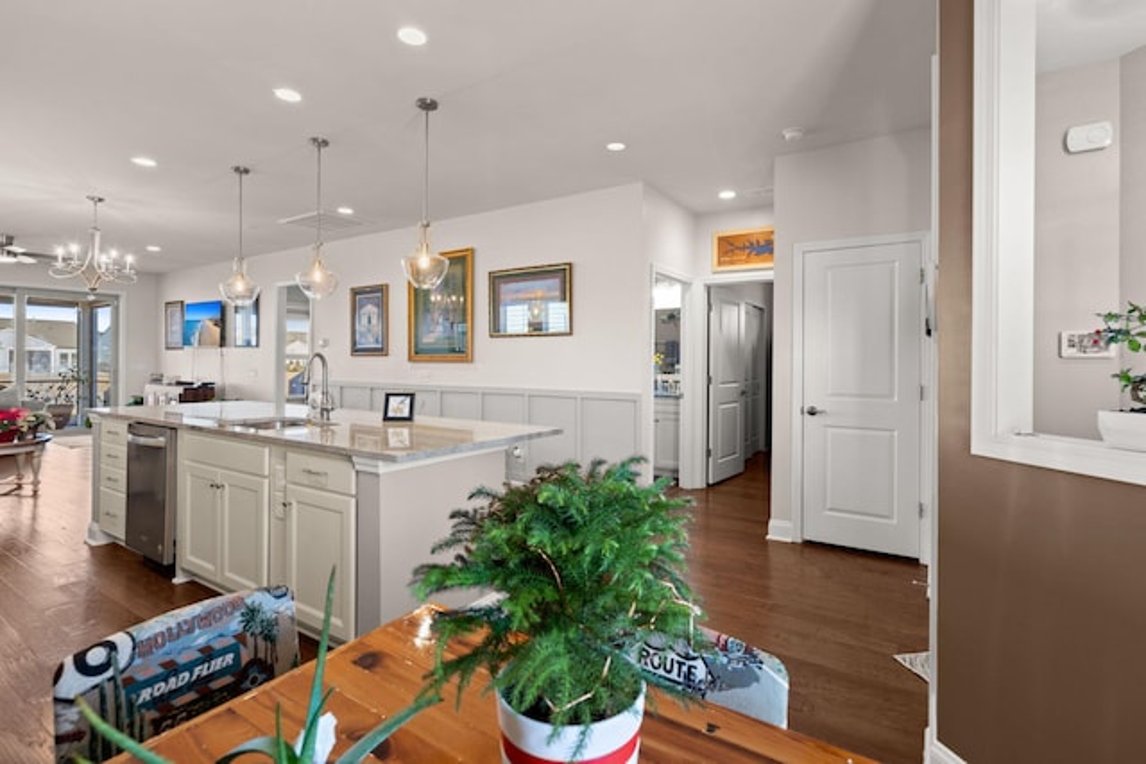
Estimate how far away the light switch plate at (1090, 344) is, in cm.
257.2
